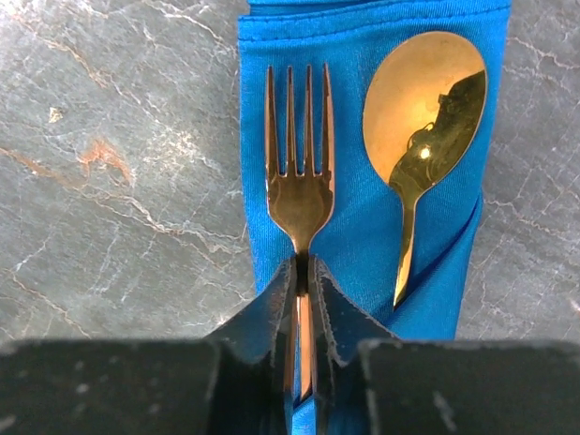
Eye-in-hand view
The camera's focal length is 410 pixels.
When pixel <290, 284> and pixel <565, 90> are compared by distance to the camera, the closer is pixel <290, 284>.
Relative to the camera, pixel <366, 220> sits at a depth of 15.3 cm.
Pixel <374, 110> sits 13.1 cm from the camera.
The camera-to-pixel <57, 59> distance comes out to 13.3 cm.
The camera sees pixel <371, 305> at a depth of 16.8 cm.
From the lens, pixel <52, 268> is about 16.0 cm away.
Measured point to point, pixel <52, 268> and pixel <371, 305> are 12.7 cm apart.
